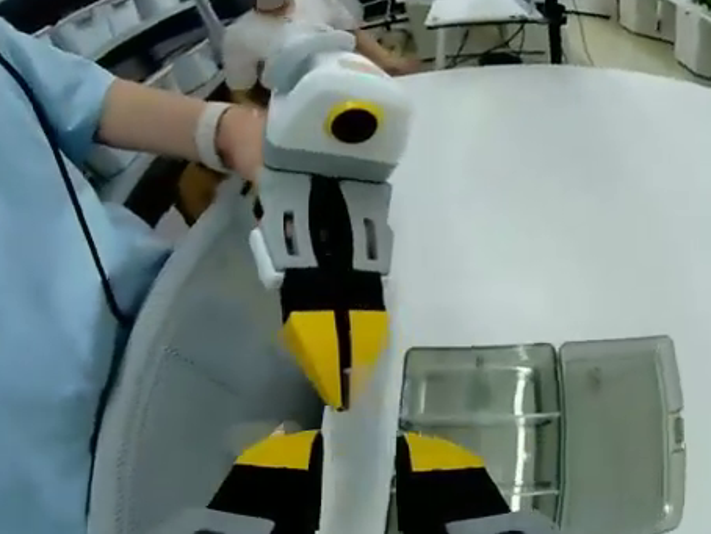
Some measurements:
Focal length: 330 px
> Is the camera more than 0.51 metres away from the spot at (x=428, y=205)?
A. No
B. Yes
A. No
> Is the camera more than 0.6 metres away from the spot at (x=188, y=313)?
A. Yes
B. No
B. No
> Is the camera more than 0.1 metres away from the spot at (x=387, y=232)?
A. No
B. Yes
B. Yes
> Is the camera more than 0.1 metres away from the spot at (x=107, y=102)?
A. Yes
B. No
A. Yes
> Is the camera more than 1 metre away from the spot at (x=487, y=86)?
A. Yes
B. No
B. No
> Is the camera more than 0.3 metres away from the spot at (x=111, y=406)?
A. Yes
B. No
B. No
